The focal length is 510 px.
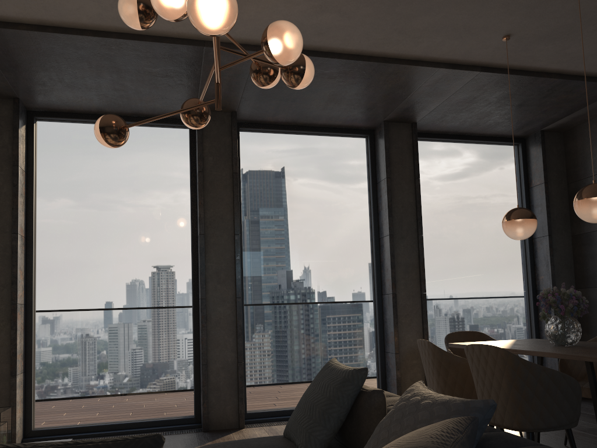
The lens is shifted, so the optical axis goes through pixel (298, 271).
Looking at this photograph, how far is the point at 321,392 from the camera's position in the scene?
8.12ft

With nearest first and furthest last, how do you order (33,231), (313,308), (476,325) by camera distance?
(33,231) < (313,308) < (476,325)

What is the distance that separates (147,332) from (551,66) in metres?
4.31

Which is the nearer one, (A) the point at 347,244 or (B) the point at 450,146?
(A) the point at 347,244

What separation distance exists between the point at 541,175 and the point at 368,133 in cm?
205

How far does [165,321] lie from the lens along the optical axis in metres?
4.94

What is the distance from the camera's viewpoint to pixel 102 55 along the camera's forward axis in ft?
12.6

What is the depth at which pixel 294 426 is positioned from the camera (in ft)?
8.39

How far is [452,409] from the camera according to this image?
1.74 metres

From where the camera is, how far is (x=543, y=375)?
2.62 meters

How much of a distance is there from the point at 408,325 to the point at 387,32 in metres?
2.78

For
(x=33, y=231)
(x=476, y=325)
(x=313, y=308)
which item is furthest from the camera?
(x=476, y=325)

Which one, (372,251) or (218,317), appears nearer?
(218,317)

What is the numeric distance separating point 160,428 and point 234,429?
676 millimetres

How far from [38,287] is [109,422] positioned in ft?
4.57

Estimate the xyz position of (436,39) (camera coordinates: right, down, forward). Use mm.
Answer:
(1038, -1744, 3876)

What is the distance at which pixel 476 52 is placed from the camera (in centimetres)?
409

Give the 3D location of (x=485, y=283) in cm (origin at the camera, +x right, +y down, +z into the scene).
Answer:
(212, 14, 582)

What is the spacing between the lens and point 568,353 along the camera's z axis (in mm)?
2815

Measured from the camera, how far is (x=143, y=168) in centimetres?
502

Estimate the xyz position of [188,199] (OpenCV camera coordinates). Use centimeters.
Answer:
(-109, -71, 510)

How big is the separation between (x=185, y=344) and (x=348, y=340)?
1.66 meters
